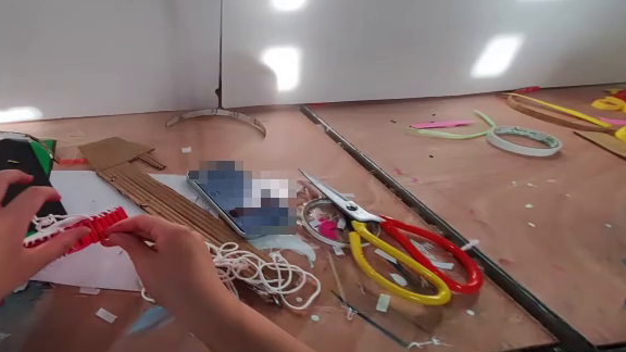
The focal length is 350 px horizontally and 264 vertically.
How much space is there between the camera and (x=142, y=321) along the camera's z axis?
0.947 feet

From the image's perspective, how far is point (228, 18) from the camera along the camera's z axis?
1.783ft

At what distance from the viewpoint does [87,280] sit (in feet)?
1.004

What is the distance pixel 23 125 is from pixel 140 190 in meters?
0.355

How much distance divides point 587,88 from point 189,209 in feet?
3.449

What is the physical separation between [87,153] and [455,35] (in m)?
0.751

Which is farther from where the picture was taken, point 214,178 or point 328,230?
point 214,178

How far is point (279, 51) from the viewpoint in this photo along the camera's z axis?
24.52 inches

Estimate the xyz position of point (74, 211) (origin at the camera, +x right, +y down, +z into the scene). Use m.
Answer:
(-0.285, 0.063, 0.368)

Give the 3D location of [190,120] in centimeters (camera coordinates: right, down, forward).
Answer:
(-22.3, -13.7, 61.6)

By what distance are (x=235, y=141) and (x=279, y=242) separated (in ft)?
0.851

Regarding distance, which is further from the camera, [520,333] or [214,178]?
[214,178]

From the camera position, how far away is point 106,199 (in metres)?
0.399

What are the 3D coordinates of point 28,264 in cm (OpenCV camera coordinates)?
(-18.5, 8.3, 19.3)

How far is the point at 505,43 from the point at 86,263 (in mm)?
928

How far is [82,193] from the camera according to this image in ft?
1.308

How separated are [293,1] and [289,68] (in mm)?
147

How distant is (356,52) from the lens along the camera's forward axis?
0.706m

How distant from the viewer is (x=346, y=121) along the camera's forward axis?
2.320 ft

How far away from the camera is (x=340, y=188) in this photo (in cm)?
51.5
